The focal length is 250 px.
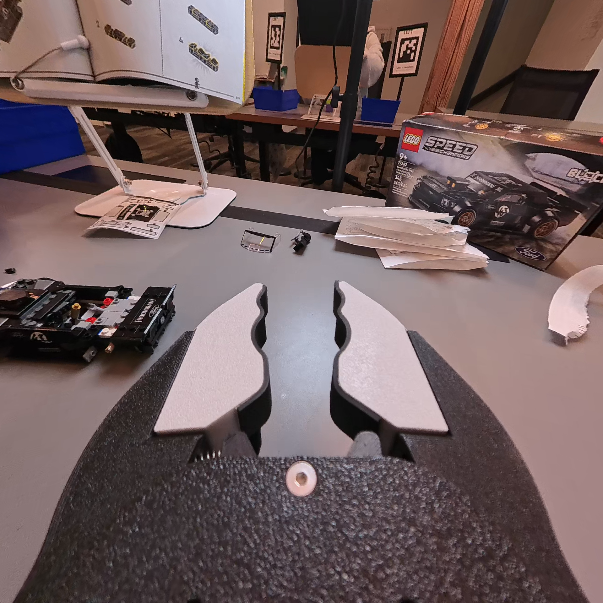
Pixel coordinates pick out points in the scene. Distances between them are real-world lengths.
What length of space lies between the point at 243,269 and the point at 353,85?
1.310 feet

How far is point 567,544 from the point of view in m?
0.142

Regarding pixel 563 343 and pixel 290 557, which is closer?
pixel 290 557

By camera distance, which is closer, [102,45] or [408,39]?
[102,45]

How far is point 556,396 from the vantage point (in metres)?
0.210

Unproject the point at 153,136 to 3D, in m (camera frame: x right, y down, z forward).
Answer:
(-2.270, -2.520, 3.870)

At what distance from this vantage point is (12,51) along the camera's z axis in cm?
27.5

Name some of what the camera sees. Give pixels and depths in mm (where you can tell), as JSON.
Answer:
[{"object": "white stand", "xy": [182, 202], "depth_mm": 436}, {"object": "instruction booklet", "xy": [156, 42], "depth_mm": 274}, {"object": "part-built black car", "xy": [81, 313]}, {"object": "sticker sheet", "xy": [134, 217], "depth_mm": 375}, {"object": "grey table", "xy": [456, 326], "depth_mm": 264}, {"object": "torn paper scrap", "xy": [571, 303], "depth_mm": 298}]

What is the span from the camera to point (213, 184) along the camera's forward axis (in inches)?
21.01

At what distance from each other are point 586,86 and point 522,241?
2394mm

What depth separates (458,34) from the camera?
68.31 inches

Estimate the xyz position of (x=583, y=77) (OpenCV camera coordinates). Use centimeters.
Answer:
(181.9, -144.3, 162.9)

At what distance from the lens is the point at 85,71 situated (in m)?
0.290

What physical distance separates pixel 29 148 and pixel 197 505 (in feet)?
2.684

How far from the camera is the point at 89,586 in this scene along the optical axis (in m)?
0.038

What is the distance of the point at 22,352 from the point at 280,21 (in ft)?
9.977

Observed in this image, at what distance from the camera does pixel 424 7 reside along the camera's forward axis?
138.09 inches

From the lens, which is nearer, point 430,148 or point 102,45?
point 102,45
